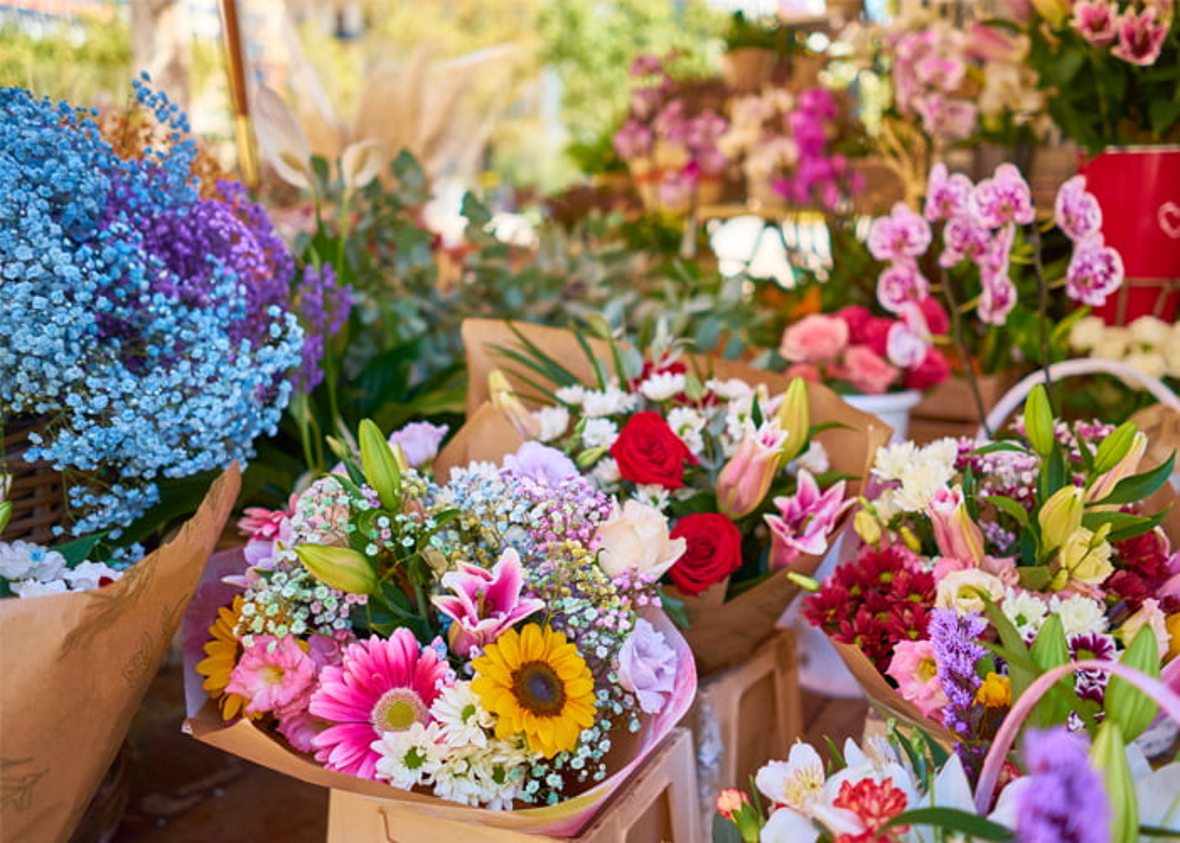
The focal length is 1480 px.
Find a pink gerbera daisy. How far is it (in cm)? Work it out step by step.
Position in the image: (375, 698)
Edges: (317, 759), (422, 648)
Size in pixels = √((422 − 317)² + (759 − 648)²) = 153 px
Real size ≈ 10.6 cm
Distance from the camera = focal length × real size / size in pixels = 1480 × 10.6 / 153 = 102.5 cm
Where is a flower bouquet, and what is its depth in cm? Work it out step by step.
Position in the image: (439, 639)
Edges: (196, 609), (691, 670)
Size in pixels = √((691 − 196)² + (670 − 609)²) = 499 px
Real size ≈ 36.2 cm
Distance from the camera = focal length × real size / size in pixels = 1480 × 36.2 / 499 = 107.4 cm
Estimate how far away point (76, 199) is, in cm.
114.7
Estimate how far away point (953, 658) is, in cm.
105.4
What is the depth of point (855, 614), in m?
1.222
